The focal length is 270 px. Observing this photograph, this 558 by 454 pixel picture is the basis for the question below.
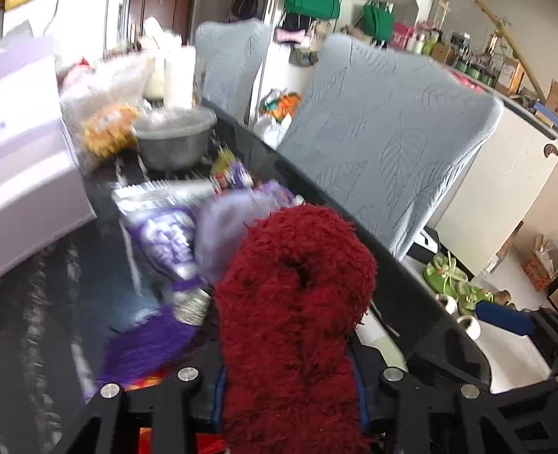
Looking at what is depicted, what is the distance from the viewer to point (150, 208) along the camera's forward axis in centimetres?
14.9

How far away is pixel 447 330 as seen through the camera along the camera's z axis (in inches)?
7.06

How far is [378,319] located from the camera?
0.180 m

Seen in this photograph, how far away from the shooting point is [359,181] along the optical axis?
49.6cm

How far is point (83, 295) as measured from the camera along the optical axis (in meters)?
0.154

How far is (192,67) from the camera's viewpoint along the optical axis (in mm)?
342

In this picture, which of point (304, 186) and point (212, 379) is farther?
point (304, 186)

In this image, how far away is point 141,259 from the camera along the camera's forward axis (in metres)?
0.189

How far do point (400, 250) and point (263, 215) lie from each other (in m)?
0.399

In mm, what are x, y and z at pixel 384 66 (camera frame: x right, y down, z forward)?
(222, -355, 474)

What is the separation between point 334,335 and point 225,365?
37mm

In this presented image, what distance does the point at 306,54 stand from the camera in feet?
5.858

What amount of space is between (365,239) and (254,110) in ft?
6.553

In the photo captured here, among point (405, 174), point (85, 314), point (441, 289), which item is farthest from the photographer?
point (441, 289)

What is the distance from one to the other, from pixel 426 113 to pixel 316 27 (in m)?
1.785

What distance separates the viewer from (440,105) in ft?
1.247

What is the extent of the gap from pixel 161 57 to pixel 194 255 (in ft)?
1.702

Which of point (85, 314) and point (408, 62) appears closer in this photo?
point (85, 314)

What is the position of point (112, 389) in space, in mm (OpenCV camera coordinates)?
(-54, 49, 61)

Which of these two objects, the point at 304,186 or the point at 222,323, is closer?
the point at 222,323

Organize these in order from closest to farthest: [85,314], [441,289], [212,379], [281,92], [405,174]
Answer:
[212,379], [85,314], [405,174], [441,289], [281,92]

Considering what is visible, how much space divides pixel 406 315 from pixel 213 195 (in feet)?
0.560

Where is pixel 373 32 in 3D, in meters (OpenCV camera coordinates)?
(0.772, -1.681, 1.728)
